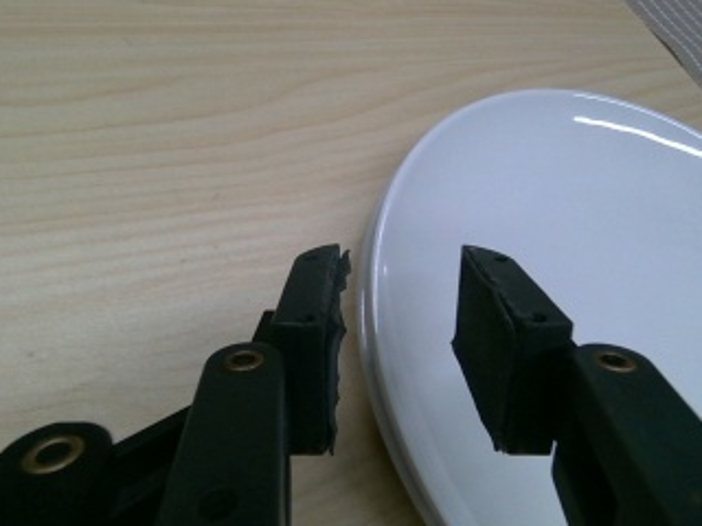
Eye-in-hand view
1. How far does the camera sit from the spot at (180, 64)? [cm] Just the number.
19.5
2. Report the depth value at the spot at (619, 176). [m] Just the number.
0.200
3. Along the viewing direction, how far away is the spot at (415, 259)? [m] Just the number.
0.148
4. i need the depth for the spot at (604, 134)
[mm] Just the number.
203
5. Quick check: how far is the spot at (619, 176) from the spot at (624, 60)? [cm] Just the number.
12.9
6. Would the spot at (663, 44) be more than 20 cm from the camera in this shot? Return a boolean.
true
